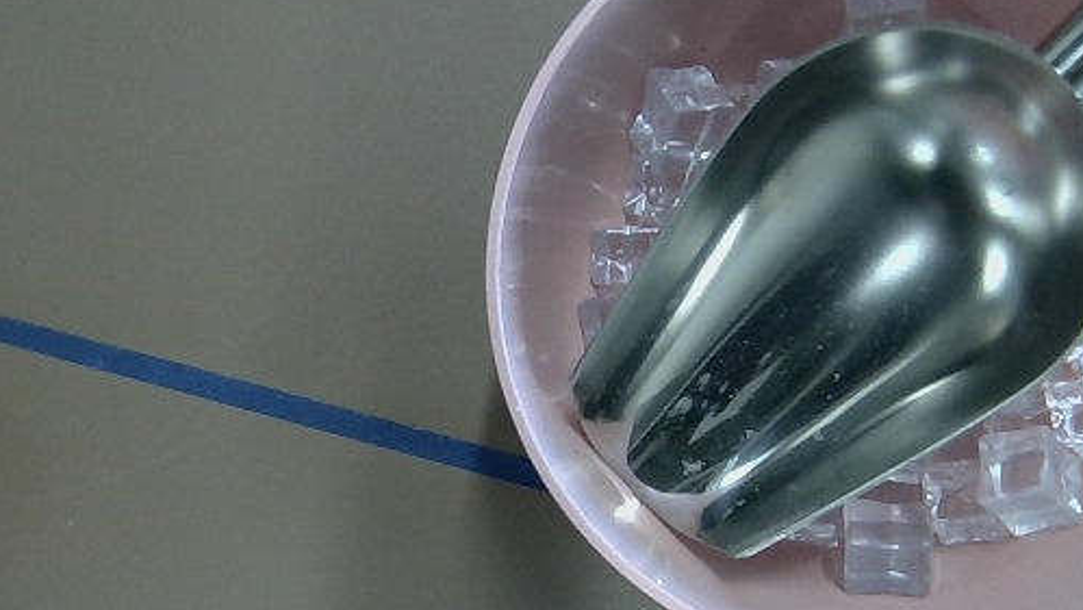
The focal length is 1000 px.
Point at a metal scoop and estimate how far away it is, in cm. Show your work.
Location: (890, 248)
Edges: (834, 49), (1043, 374)
Span in pixels = √((1043 − 834)² + (374 − 49)²) = 386 px
True span ≈ 9.4 cm
Distance from the camera = focal length × true span / span in pixels = 1000 × 9.4 / 386 = 24.4 cm
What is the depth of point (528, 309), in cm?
27.2
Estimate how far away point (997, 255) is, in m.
0.24
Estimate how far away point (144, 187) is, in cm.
36.1
